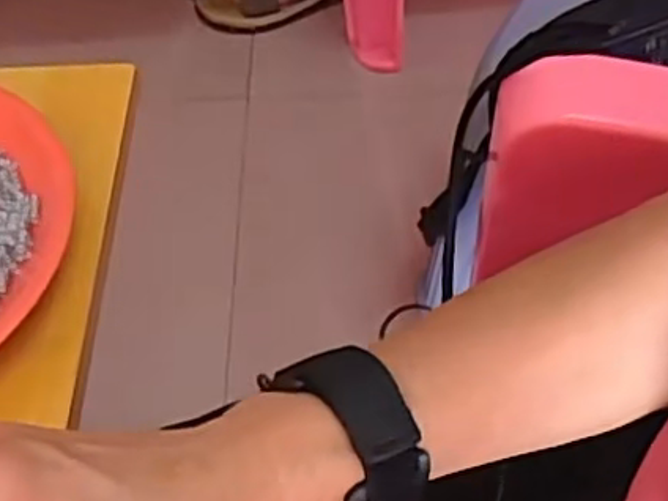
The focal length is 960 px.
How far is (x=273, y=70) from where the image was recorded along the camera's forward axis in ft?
3.940

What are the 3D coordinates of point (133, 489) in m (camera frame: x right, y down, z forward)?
(-0.054, 0.064, 0.255)

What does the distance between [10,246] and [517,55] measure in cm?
41.2

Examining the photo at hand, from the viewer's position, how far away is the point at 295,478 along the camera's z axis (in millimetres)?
275

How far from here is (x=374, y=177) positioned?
1095 mm

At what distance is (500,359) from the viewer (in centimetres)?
31.6

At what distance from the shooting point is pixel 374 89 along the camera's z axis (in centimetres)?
115.2

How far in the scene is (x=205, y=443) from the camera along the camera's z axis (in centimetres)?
27.8

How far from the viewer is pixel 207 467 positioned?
10.65 inches

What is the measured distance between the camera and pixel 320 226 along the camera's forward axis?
107.2 cm

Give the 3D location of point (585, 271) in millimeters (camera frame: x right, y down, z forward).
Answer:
(88, 8, 336)

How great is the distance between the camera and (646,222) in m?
0.355

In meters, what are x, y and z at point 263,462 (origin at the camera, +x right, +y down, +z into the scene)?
(-0.020, 0.061, 0.274)
